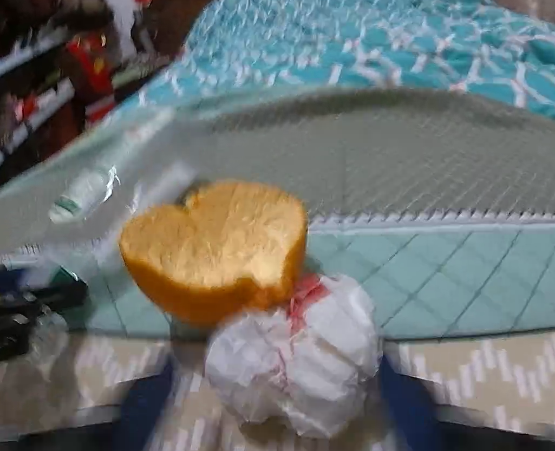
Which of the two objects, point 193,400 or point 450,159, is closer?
point 193,400

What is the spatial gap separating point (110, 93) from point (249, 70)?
1444mm

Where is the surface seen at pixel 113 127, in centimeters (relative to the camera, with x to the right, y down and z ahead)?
(-26.9, -17.0, 49.2)

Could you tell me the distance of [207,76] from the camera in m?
0.806

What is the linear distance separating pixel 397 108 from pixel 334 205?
0.177m

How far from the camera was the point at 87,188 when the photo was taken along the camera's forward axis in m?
0.197

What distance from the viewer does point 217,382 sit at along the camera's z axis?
0.104m

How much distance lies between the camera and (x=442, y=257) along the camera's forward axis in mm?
173

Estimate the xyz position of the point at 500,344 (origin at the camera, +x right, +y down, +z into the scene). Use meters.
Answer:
(0.105, 0.052, 0.123)

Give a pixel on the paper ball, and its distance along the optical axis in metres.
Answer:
(296,361), 0.096 metres

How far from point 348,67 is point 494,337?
41.8 centimetres

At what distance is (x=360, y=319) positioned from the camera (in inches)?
4.16

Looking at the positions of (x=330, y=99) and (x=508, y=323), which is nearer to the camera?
(x=508, y=323)

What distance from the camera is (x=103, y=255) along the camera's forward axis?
0.796 ft

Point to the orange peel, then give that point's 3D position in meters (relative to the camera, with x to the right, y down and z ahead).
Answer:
[217,258], at (-0.024, 0.013, 0.132)

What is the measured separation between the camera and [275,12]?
1.452 metres

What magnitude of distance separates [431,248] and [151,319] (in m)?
0.169

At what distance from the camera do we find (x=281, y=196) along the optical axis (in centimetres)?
17.5

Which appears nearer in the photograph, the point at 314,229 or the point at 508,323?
the point at 508,323
